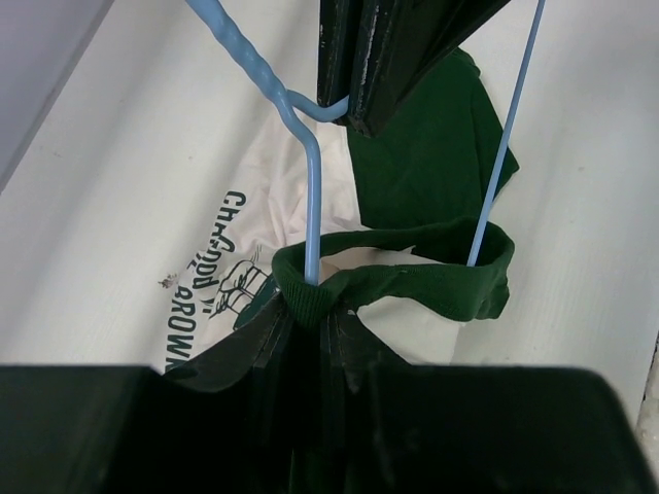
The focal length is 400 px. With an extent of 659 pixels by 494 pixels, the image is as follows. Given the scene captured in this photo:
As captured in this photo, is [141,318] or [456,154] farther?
[141,318]

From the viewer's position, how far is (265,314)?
0.370 feet

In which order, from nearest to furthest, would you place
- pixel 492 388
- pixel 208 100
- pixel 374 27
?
pixel 492 388
pixel 374 27
pixel 208 100

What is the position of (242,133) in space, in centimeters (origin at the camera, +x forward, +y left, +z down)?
(44.7, 9.2, -13.4)

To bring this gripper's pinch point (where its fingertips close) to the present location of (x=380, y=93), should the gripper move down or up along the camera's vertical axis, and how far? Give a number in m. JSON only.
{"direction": "up", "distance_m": 0.063}

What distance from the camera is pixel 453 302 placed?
7.71 inches

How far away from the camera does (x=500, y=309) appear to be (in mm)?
344

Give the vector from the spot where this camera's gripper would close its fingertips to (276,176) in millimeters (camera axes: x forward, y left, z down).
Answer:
(233, 41, -90)

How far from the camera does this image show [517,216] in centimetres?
37.7

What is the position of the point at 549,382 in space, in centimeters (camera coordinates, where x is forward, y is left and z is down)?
(3.3, -1.9, 1.1)

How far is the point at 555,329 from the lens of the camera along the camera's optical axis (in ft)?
1.137

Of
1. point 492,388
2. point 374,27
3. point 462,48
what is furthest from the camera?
point 462,48

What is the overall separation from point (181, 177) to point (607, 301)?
0.435 m

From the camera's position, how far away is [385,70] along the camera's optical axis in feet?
0.363

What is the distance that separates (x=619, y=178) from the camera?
370 mm

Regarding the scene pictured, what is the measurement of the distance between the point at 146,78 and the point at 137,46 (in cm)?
5.3

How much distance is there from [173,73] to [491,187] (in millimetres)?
390

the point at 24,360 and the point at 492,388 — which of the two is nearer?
the point at 492,388

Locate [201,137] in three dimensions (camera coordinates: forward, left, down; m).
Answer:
(0.455, 0.141, -0.132)

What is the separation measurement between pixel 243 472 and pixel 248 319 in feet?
1.021

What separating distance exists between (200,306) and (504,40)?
16.53 inches

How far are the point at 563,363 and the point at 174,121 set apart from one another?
18.49 inches

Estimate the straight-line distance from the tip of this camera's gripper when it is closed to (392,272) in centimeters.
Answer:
3.8

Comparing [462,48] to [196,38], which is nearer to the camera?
[462,48]

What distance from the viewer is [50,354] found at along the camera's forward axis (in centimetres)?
41.8

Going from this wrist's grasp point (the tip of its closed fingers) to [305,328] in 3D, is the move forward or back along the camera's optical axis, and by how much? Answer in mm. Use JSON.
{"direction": "back", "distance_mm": 38}

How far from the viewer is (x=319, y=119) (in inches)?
4.75
